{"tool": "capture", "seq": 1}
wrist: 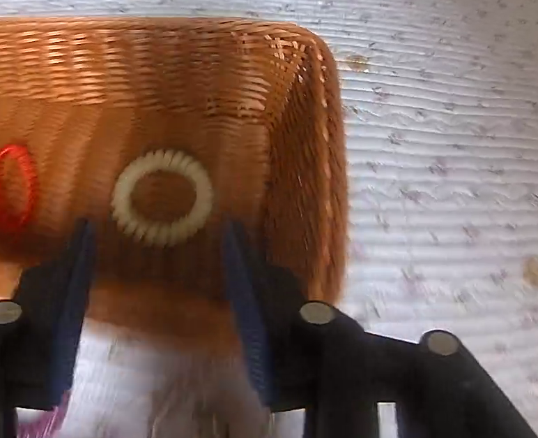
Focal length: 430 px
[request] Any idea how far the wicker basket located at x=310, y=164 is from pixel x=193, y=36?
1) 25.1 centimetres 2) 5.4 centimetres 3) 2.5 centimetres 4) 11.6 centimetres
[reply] 4
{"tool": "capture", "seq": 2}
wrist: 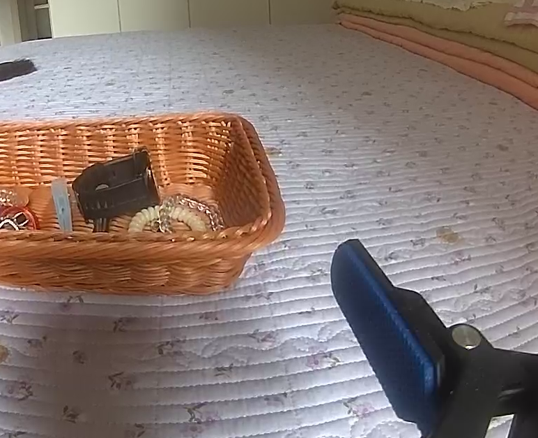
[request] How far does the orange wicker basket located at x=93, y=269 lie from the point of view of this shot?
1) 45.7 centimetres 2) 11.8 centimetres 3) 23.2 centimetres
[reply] 3
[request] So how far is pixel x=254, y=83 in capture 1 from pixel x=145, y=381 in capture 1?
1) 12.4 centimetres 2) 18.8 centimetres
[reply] 2
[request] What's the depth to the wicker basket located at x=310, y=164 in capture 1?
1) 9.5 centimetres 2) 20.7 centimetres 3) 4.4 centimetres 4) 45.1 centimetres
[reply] 2
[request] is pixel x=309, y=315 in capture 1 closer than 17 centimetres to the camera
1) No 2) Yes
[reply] 2
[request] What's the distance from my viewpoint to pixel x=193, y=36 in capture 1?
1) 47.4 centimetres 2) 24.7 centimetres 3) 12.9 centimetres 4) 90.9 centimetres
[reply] 2
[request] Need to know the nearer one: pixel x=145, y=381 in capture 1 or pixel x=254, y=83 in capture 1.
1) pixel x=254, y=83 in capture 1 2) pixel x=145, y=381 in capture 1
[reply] 2
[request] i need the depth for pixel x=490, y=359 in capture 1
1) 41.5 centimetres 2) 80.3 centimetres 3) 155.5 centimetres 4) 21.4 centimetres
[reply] 4
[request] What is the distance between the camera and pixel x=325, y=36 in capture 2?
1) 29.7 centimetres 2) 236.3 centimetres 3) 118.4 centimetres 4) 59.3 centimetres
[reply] 3
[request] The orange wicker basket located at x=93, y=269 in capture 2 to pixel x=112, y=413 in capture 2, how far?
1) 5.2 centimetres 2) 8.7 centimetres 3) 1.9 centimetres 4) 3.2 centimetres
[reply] 2
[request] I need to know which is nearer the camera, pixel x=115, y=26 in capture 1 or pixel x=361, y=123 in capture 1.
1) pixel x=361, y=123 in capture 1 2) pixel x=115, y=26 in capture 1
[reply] 2
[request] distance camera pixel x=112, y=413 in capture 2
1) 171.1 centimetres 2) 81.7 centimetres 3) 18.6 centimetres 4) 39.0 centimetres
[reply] 3
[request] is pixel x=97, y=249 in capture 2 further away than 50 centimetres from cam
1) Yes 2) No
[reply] 2
